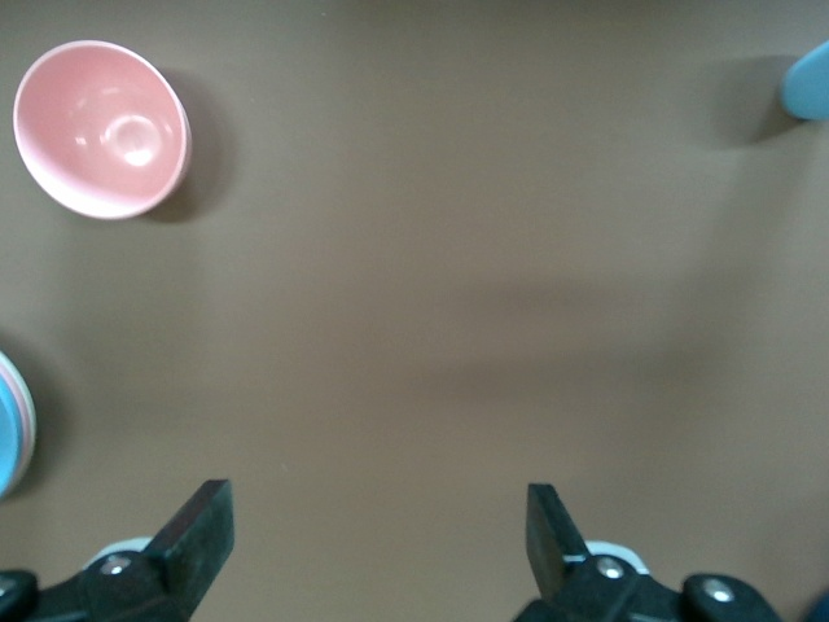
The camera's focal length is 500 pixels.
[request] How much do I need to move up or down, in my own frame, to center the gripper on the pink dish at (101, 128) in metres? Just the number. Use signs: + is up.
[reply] 0.189
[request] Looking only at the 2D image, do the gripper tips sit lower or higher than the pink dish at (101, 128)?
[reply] lower
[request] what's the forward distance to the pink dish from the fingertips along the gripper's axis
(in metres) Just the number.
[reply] 0.301
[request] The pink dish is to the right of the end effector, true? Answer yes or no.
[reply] no
